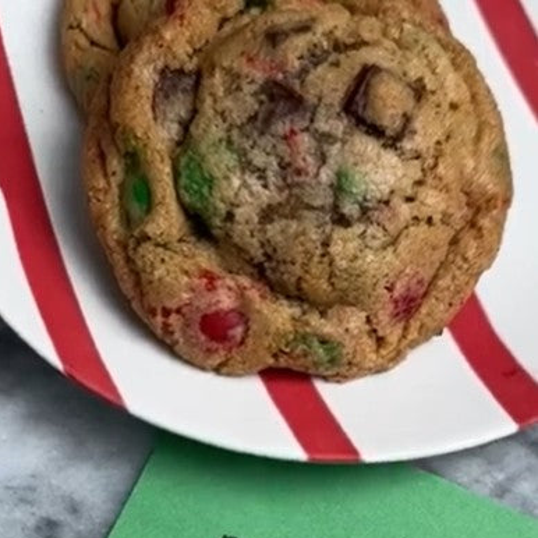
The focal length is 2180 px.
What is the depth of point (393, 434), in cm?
43.9
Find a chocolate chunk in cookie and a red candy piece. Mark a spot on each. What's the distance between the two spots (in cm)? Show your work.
Chocolate chunk in cookie: pixel (381, 102), depth ≈ 42.0 cm
Red candy piece: pixel (225, 326), depth ≈ 43.6 cm
Difference across the image ≈ 5.2 cm
Depth difference = 43.6 − 42.0 = 1.6 cm
Total distance = √(difference across the image² + depth difference²) = √(5.2² + 1.6²) = 5.4 cm
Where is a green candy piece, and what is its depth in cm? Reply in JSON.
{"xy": [135, 191], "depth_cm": 43.5}
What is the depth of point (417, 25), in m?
0.437
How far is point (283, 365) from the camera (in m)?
0.445
